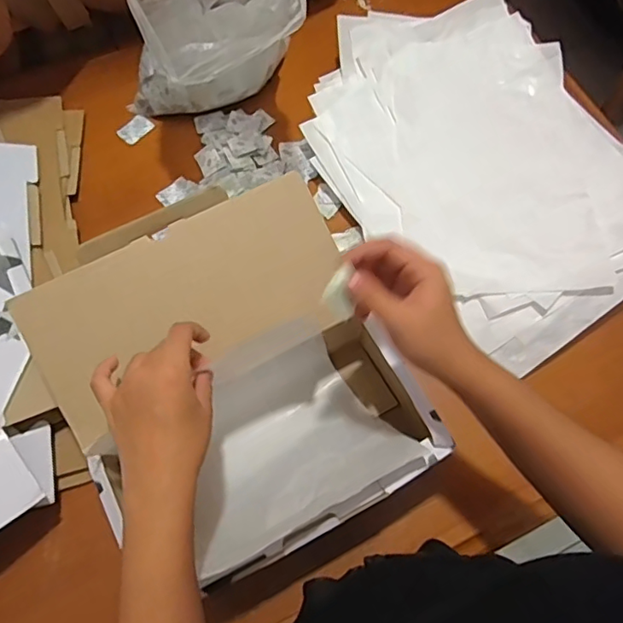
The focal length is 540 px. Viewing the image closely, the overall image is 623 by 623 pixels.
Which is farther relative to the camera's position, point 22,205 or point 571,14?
point 571,14

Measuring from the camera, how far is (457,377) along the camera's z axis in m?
0.386

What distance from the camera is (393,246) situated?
389 mm

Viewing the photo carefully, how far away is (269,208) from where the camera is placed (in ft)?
1.585

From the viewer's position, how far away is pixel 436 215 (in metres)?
0.612

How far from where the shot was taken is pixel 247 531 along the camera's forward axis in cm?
44.2

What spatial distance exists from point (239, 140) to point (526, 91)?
0.361 metres

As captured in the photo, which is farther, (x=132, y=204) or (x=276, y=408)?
(x=132, y=204)

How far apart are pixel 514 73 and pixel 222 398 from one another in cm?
53.3

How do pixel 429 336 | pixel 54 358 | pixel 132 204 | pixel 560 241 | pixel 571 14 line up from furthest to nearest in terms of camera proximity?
pixel 571 14 > pixel 132 204 > pixel 560 241 > pixel 54 358 > pixel 429 336

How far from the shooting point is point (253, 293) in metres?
0.491

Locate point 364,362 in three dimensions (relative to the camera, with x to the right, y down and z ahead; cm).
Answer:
(5.7, 5.4, 57.3)

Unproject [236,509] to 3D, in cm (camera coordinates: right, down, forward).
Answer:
(-6.6, 17.4, 47.2)

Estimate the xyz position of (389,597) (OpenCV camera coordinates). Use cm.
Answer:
(6.5, 24.0, 45.0)

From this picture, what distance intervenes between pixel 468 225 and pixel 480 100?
179 millimetres

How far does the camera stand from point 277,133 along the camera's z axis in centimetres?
69.3

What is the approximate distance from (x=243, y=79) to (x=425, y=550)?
0.567 metres

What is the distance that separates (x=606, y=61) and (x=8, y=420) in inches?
73.39

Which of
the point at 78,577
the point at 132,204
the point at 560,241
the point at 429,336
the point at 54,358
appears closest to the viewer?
the point at 429,336

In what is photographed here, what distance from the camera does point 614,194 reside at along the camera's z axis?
613 millimetres

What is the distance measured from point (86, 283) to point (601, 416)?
21.06 inches

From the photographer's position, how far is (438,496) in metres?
0.551

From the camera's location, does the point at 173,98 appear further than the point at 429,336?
Yes
